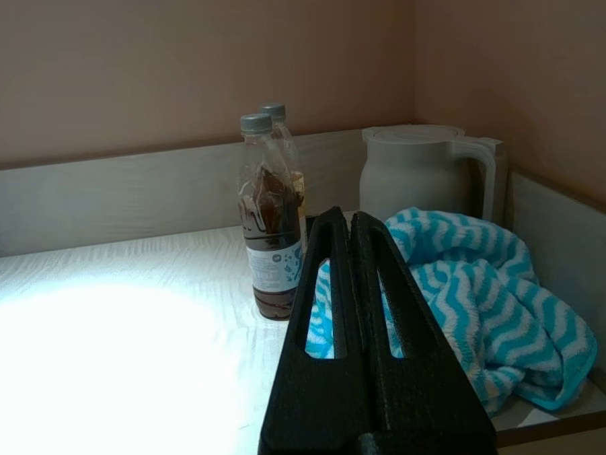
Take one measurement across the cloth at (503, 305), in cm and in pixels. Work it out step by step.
Real size ≈ 19.6 cm
Endpoints: (452, 213), (559, 408)
Size in pixels = sqrt((559 - 452)^2 + (408 - 213)^2) = 222 px
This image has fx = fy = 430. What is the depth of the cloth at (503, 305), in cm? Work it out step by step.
Depth = focal length * real size / size in pixels = 430 * 19.6 / 222 = 38.0 cm
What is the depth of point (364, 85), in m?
0.750
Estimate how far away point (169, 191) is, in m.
0.759
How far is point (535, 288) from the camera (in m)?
0.367
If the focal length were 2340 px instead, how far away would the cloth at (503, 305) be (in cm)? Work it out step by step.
Depth = focal length * real size / size in pixels = 2340 * 19.6 / 222 = 206.6 cm
